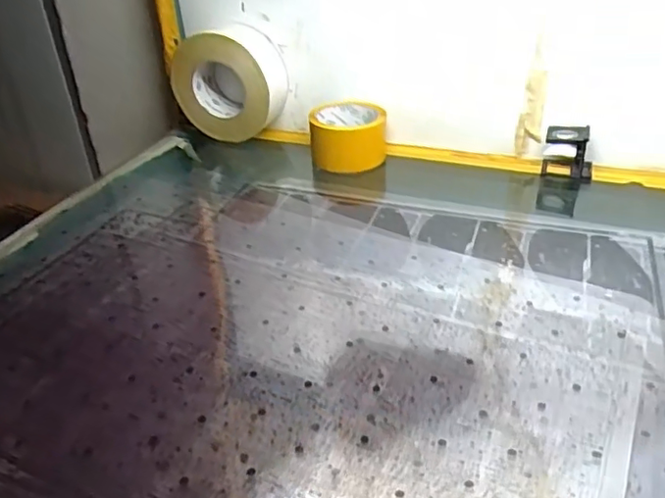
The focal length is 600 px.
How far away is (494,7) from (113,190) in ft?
1.704

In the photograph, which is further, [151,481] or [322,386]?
[322,386]

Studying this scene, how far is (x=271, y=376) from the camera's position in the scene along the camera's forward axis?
1.441 feet

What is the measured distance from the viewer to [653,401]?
1.329 ft

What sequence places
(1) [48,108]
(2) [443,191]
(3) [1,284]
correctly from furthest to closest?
(1) [48,108]
(2) [443,191]
(3) [1,284]

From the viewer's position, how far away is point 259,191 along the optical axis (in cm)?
68.4

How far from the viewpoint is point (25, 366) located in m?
0.486

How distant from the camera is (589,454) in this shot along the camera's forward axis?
14.29 inches

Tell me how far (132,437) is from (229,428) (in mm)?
64

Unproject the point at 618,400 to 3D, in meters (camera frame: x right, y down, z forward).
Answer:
(0.194, 0.103, 0.408)

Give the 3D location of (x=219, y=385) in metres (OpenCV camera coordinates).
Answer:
(-0.082, 0.100, 0.436)

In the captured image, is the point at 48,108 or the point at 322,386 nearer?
the point at 322,386

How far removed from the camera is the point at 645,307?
19.32 inches

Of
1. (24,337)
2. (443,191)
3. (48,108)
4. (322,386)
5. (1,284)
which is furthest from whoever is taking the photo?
(48,108)

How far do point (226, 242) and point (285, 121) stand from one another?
0.952 ft

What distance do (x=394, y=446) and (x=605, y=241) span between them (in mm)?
326

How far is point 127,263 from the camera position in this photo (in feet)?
1.947

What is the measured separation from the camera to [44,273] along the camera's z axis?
58.6 cm

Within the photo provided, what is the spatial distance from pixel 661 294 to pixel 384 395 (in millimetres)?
262

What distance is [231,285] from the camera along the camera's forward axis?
538mm

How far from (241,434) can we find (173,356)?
10.4 centimetres

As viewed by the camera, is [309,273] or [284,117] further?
[284,117]

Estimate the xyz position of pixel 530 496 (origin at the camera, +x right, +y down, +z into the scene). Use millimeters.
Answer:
(110, 138, 334)
